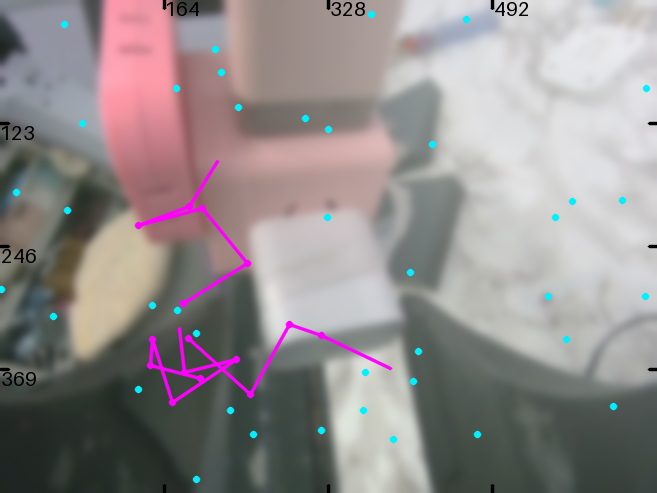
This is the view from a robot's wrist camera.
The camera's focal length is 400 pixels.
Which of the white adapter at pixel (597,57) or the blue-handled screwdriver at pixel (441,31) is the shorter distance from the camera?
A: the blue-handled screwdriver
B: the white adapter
B
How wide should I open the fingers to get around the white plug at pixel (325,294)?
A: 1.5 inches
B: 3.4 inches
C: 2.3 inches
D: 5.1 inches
A
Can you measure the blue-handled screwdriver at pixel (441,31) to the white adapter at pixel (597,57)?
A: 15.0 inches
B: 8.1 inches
B
